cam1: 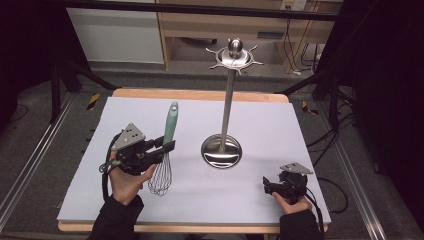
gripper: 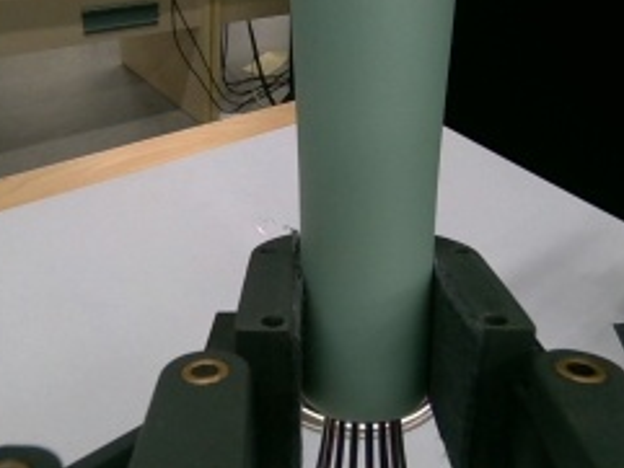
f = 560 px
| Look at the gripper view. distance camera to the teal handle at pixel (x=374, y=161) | 3 in. |
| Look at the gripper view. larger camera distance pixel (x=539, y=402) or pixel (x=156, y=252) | Pixel (x=156, y=252). |
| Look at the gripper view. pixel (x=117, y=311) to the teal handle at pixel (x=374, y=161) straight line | 13 in. |
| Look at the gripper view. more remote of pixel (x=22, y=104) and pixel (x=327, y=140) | Pixel (x=22, y=104). |
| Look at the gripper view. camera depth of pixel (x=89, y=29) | 56 in. |
